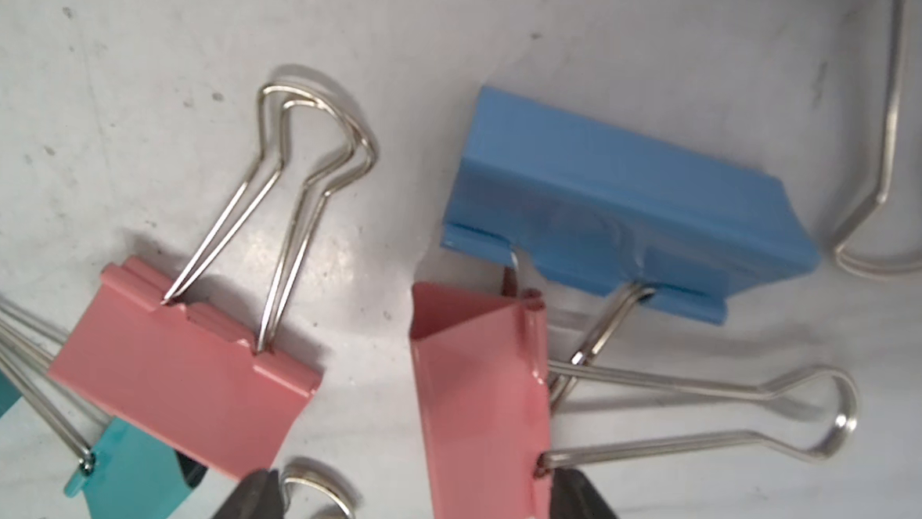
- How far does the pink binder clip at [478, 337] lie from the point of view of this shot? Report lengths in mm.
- About 97 millimetres from the camera.
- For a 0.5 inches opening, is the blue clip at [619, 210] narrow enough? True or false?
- false
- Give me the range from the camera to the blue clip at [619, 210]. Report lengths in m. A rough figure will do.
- Somewhere near 0.08 metres.
